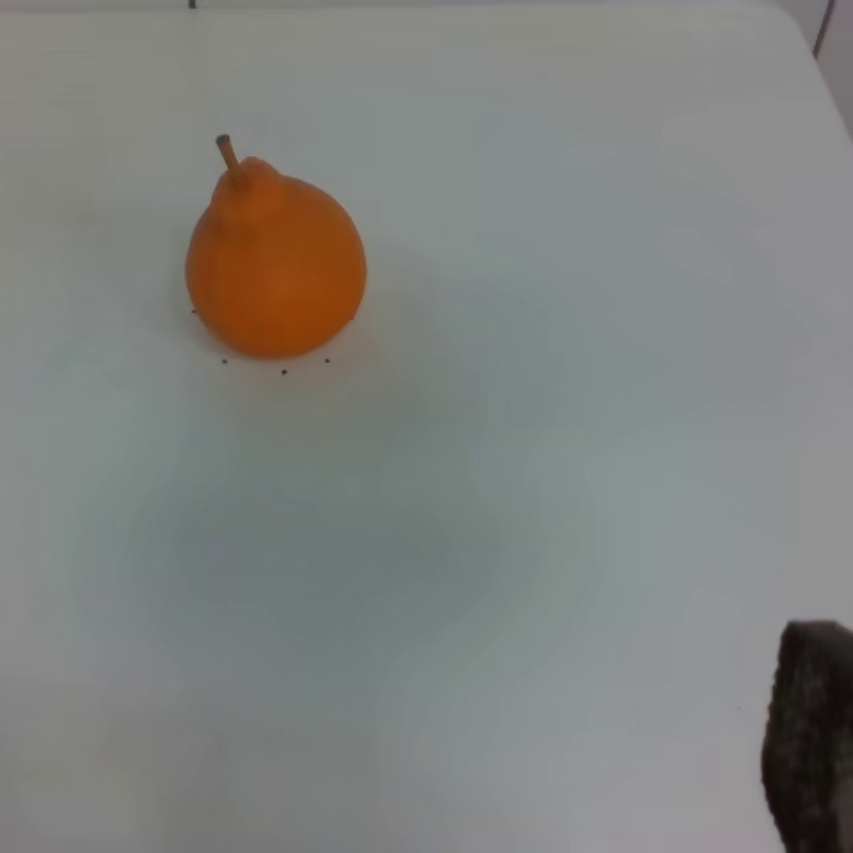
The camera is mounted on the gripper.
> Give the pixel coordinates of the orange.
(278, 265)
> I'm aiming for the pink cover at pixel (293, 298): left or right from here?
not in view
